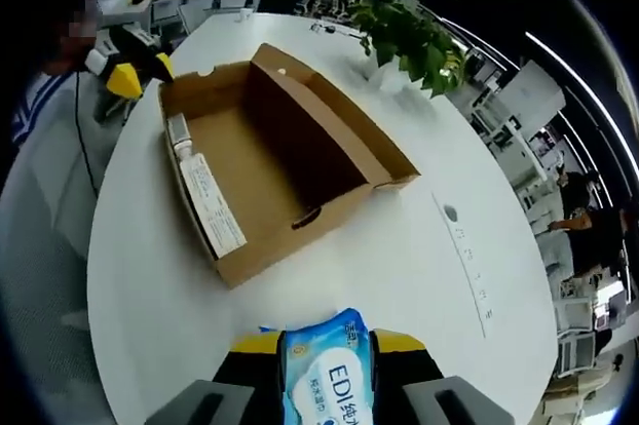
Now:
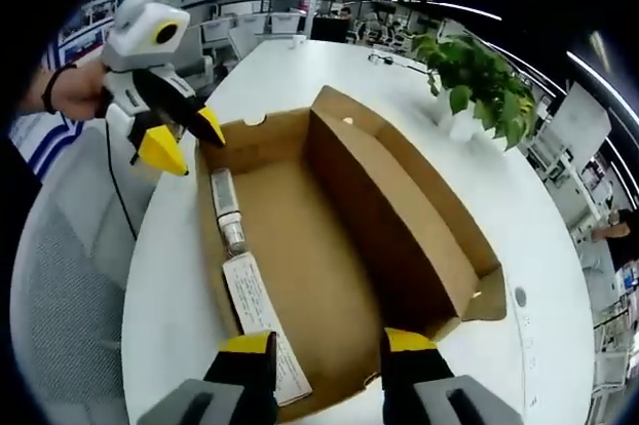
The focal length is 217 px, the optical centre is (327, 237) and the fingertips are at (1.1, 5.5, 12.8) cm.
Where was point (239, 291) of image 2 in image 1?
[192, 178]
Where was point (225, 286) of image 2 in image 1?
[181, 177]
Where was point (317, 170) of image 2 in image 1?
[256, 112]
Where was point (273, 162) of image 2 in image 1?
[219, 107]
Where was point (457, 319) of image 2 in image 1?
[368, 186]
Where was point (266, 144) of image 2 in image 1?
[214, 90]
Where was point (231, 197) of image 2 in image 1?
[185, 130]
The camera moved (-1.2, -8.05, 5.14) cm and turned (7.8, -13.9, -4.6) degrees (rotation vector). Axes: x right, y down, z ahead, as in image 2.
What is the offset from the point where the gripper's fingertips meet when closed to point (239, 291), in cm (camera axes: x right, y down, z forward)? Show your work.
In image 1: (192, 178)
Lens distortion: too large to triangulate
Estimated depth ≈ 14.9 cm
Right of the camera ≈ -6.5 cm
Down from the camera ≈ 4.0 cm
From the fingertips = (right, down, depth) - fingertips = (-6.5, 4.0, 14.9) - (1.1, 5.5, 12.8) = (-7.6, -1.5, 2.1) cm
Between the fingers? no
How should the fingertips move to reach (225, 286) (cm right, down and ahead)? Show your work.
In image 1: (181, 177)
Lens distortion: too large to triangulate
Estimated depth ≈ 15.0 cm
Right of the camera ≈ -7.8 cm
Down from the camera ≈ 3.8 cm
From the fingertips = (right, down, depth) - fingertips = (-7.8, 3.8, 15.0) - (1.1, 5.5, 12.8) = (-8.9, -1.7, 2.2) cm
Between the fingers? no
